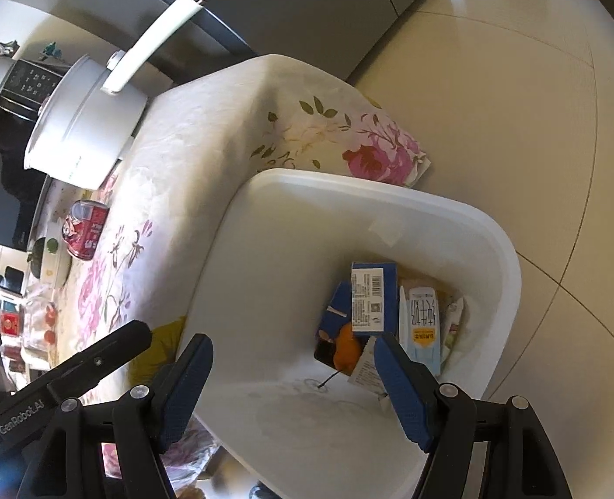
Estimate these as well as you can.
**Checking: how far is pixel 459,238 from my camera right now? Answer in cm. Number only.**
14.4

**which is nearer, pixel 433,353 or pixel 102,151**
pixel 433,353

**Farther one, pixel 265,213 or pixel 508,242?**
pixel 265,213

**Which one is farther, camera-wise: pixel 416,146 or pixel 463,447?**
pixel 416,146

